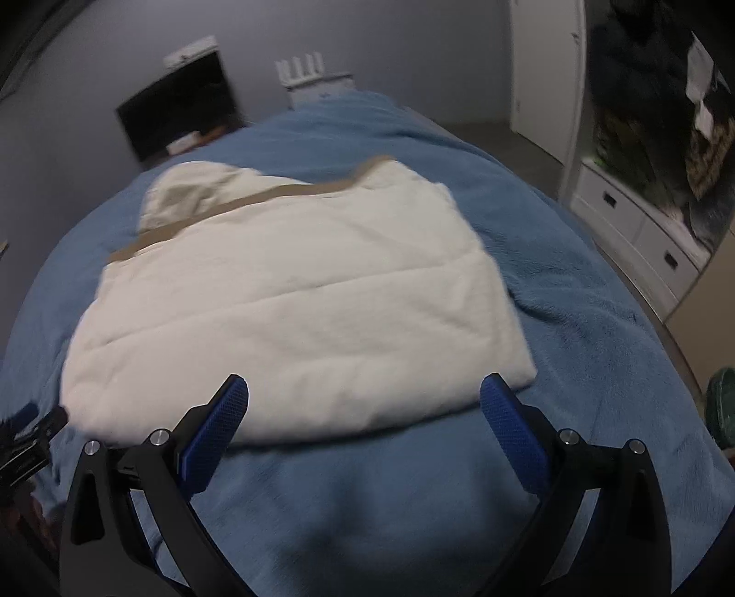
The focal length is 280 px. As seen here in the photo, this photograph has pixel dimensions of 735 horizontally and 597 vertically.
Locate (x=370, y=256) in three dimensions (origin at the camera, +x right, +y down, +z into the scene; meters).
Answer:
(0.004, -0.037, 0.252)

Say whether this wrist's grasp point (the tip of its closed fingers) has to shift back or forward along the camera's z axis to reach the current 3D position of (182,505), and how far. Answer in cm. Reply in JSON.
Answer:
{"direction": "back", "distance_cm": 8.8}

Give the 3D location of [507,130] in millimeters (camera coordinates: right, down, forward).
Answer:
(1169, -1390, 1837)

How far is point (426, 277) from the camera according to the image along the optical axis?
0.23 meters

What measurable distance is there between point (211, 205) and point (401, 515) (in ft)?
1.40

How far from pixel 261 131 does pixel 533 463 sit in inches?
36.30

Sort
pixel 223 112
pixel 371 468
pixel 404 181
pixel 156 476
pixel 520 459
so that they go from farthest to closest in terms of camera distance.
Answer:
pixel 223 112 > pixel 404 181 > pixel 371 468 > pixel 520 459 > pixel 156 476

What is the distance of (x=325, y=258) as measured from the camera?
0.25 meters

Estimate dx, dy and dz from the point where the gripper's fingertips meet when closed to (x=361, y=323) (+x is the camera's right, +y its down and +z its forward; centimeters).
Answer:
(-0.5, -1.8, 8.8)

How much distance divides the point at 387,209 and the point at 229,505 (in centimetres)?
32.5

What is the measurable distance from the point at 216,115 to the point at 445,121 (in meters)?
1.57

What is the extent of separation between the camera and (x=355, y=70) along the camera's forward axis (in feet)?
4.34

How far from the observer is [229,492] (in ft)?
0.61

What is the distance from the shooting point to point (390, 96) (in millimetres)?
1511

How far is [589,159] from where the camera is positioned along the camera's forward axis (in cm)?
93.9

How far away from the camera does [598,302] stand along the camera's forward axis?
223mm

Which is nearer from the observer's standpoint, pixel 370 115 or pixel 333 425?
pixel 333 425

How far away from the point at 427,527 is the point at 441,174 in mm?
410

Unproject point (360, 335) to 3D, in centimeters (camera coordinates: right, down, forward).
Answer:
(-0.4, 2.7, 21.3)

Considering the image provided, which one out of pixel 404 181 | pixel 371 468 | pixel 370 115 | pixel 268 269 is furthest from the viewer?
pixel 370 115

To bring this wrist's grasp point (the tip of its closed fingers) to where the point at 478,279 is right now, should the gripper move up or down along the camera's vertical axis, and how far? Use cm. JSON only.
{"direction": "up", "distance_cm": 5.2}

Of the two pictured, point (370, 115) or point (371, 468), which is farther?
point (370, 115)

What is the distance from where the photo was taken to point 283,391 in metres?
0.19

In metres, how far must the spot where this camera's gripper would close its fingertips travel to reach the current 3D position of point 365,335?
0.08

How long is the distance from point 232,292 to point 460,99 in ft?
7.10

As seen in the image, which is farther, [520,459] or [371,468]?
[371,468]

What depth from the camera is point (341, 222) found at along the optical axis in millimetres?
280
